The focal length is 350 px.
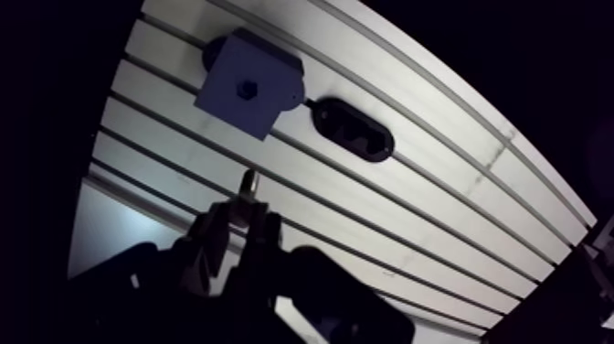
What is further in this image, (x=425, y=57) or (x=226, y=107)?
(x=425, y=57)

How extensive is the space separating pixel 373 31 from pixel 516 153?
26.4cm

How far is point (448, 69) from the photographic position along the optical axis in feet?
1.189

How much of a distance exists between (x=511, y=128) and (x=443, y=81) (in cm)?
12.5

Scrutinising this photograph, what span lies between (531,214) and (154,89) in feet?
1.866

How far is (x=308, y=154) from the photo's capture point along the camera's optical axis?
41.8cm

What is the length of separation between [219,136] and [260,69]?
0.129m

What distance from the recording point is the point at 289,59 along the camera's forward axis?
32.2cm

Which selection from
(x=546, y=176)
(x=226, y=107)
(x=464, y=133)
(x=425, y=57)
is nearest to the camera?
(x=226, y=107)

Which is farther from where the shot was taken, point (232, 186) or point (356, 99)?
point (232, 186)

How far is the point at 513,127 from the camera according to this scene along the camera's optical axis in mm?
400

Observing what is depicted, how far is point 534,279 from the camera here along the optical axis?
22.26 inches

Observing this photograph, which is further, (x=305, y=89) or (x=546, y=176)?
(x=546, y=176)

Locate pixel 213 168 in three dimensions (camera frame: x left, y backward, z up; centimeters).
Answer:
(10.9, -41.8, 1.5)

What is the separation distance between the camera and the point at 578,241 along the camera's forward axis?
514mm

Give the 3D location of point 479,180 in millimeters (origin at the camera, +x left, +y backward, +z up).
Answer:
(-241, -438, 1)

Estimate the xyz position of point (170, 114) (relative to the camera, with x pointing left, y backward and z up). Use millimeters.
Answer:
(154, -380, 77)

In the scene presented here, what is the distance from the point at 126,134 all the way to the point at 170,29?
0.139 m

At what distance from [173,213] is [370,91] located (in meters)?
0.299

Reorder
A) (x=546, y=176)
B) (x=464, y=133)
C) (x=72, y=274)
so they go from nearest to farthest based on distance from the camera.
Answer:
(x=464, y=133) → (x=546, y=176) → (x=72, y=274)

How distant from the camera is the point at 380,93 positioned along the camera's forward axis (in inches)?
15.29

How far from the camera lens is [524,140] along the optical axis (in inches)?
16.10

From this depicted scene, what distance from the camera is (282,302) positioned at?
0.525m
